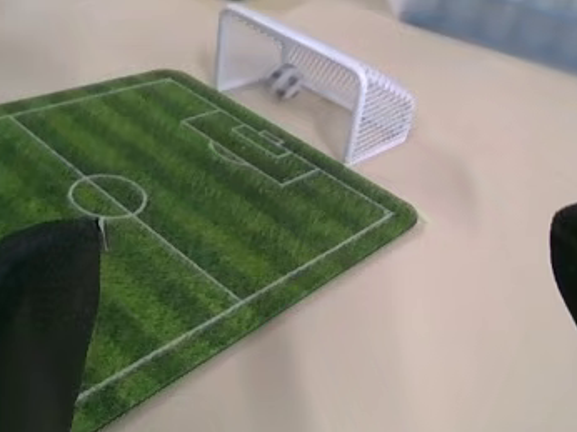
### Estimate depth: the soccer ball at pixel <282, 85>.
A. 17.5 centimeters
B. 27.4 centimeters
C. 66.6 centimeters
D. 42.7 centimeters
D.

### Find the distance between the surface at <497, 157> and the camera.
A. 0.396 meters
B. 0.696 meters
A.

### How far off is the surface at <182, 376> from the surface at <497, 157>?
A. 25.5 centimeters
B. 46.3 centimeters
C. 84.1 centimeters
A.

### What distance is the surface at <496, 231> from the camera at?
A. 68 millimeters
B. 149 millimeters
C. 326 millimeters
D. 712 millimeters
C.

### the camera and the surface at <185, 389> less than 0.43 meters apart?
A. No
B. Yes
B.

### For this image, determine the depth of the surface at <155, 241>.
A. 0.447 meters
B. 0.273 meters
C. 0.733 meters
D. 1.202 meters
B.

